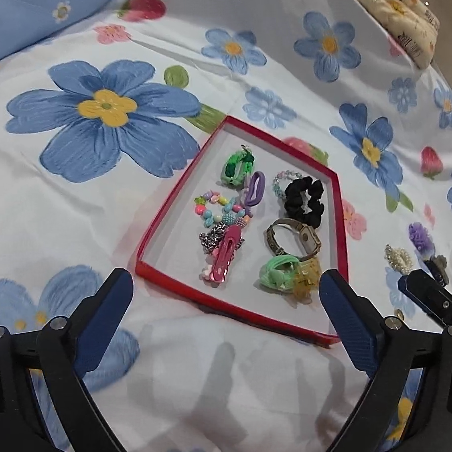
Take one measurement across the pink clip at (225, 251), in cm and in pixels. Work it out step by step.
Actual size ≈ 5.7 cm
Edges: (214, 282), (235, 225)
Size in pixels = √((235 - 214)² + (282 - 225)²) = 61 px
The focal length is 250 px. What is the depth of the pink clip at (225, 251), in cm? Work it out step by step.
Depth = focal length · actual size / size in pixels = 250 · 5.7 / 61 = 23.4 cm
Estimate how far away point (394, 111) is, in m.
0.541
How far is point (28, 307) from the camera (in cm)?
12.1
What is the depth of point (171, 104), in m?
0.347
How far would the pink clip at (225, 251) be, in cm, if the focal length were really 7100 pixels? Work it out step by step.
Depth = focal length · actual size / size in pixels = 7100 · 5.7 / 61 = 663.4 cm
